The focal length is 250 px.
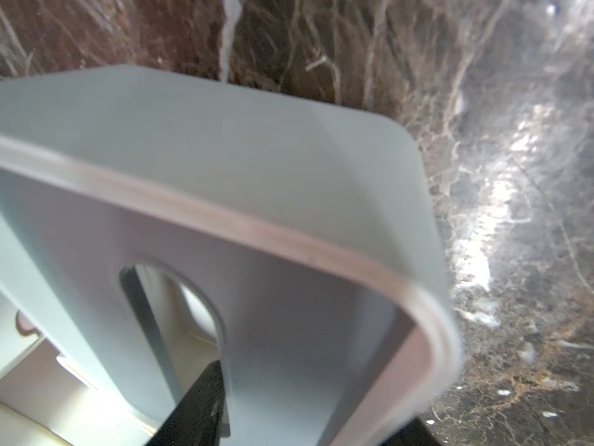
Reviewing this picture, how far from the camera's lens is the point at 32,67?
0.125 meters

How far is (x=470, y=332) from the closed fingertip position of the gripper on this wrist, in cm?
10.0

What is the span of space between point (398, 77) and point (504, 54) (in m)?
0.028

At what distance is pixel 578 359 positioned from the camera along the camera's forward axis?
12.0 cm

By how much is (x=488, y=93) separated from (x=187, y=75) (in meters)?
0.109

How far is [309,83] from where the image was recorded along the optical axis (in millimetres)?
93

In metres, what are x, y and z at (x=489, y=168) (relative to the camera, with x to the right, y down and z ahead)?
(0.068, -0.018, 0.090)

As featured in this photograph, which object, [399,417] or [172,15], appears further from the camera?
[172,15]

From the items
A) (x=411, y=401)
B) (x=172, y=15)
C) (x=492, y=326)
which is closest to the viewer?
(x=411, y=401)

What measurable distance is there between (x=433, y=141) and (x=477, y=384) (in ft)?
0.475

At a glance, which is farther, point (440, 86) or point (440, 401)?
point (440, 401)

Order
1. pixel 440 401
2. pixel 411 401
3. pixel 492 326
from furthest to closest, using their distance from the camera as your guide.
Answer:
pixel 440 401
pixel 492 326
pixel 411 401

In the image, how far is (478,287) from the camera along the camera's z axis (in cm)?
11.6

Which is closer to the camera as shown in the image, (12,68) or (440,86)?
(440,86)

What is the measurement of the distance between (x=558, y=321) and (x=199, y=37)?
0.615 ft

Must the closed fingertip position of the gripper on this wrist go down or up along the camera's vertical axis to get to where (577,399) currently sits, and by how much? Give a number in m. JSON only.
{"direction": "down", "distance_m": 0.034}

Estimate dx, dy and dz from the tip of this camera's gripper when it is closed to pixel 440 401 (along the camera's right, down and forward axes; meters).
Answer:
(0.100, 0.062, 0.078)

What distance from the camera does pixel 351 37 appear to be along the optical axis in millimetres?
82

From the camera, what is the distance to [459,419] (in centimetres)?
17.6

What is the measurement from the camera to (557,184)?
8.7cm

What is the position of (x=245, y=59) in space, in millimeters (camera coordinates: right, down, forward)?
(-20, -57, 94)

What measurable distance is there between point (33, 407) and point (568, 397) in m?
0.396

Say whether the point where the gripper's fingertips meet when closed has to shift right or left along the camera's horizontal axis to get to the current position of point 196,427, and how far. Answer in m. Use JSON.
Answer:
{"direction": "left", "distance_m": 0.025}

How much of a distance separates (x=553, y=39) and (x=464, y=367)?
14.8 cm

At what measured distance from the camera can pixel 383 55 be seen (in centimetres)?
8.2

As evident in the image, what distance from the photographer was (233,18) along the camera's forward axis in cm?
8.9

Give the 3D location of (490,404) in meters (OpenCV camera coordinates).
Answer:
(0.121, 0.106, 0.157)
